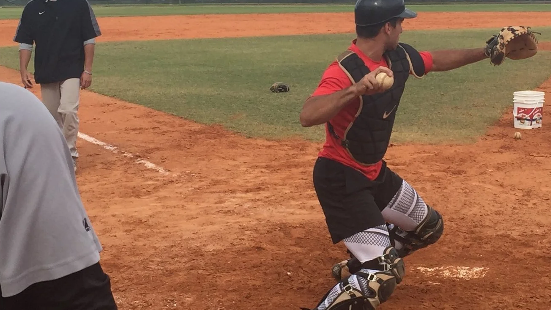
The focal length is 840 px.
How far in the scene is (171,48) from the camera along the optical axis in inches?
960

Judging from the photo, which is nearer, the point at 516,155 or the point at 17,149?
the point at 17,149

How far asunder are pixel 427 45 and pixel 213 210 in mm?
17830

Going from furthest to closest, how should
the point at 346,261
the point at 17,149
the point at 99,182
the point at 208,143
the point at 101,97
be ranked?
the point at 101,97 > the point at 208,143 > the point at 99,182 > the point at 346,261 > the point at 17,149

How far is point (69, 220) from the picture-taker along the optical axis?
6.10ft

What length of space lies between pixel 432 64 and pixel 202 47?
1934cm

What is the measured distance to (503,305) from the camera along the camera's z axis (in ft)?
17.2

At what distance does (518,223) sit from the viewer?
696 centimetres

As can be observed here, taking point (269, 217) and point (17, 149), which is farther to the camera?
point (269, 217)

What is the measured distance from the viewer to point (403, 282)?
572cm

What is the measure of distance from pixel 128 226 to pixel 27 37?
3.14 metres

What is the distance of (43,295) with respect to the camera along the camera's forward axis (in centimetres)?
188

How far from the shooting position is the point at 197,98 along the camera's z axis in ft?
47.6

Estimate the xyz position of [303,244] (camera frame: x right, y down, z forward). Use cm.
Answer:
(22, 70, 661)

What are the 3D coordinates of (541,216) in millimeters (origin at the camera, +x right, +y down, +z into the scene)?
(2303, 534, 7141)

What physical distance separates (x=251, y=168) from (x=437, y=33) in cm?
2113

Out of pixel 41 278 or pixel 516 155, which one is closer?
pixel 41 278

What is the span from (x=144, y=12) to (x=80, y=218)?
44.2 meters

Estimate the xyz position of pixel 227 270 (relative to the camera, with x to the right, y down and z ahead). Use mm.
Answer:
(-338, 828, 6107)

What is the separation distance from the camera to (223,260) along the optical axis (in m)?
6.32

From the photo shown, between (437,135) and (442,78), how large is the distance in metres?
5.79

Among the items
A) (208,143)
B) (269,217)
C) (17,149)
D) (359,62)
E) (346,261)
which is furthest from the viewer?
(208,143)

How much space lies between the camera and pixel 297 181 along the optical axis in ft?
28.2
